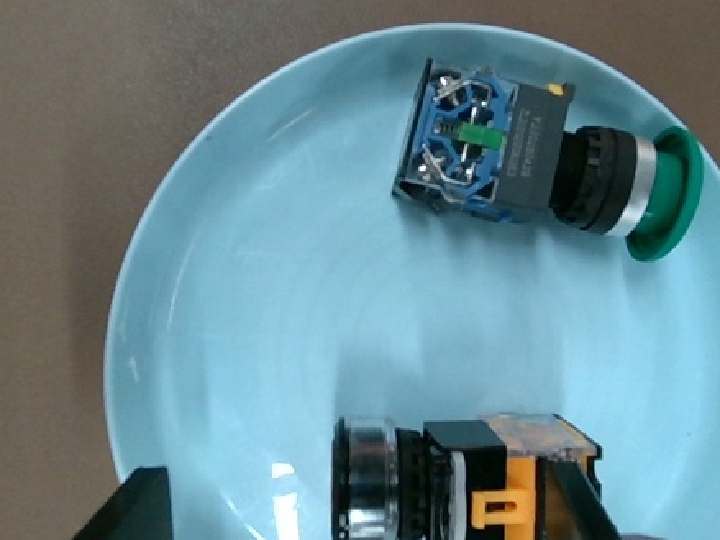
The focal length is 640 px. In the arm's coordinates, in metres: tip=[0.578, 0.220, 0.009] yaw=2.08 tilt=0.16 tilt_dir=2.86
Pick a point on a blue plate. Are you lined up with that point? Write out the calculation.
Blue plate: pixel (292, 299)
Going straight down, the gripper lands at: (362, 477)
Offset right in the image ≈ -0.018 m
Offset up in the image ≈ 0.046 m
Image right, in the arm's axes = (cos(yaw), sin(yaw)) = (cos(2.08), sin(2.08)) = (-0.487, 0.873)
Image up, in the arm's axes = (-sin(yaw), cos(yaw)) = (-0.873, -0.487)
Move = offset right · image right + offset up · image up = -0.018 · (-0.487, 0.873) + 0.046 · (-0.873, -0.487) = (-0.031, -0.038) m
New position = tip + move = (0.578, 0.220) + (-0.031, -0.038) = (0.547, 0.182) m
Length of the move = √((-0.031)² + (-0.038)²) = 0.049 m
Lined up (within 0.02 m)? 0.049 ≥ 0.02, so no
